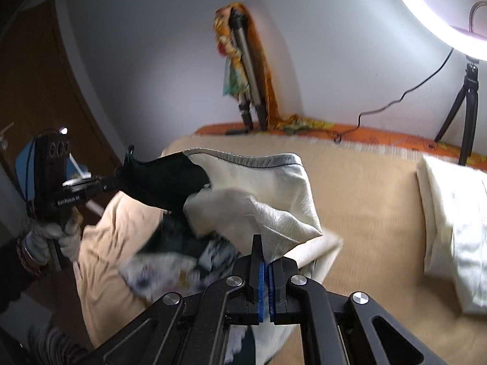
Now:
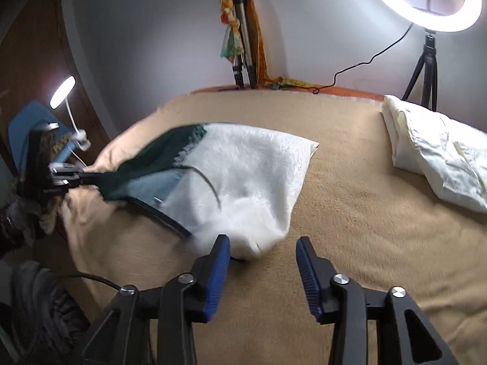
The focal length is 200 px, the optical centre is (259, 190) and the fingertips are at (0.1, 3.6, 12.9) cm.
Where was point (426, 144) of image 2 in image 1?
[465, 251]
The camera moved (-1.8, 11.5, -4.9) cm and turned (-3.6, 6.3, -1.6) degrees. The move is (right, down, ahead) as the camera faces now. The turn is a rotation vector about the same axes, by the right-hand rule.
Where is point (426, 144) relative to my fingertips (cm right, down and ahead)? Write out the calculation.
Match in image 1: (465, 251)
Lens distortion: too large to triangulate
Estimated depth ≈ 18.5 cm
Right of the camera ≈ 21.4 cm
Down from the camera ≈ -5.9 cm
Offset = (right, down, depth) − fingertips = (21.4, -5.9, 18.5) − (0.1, 3.6, 12.9) = (21.3, -9.5, 5.6) cm
Between the fingers? no
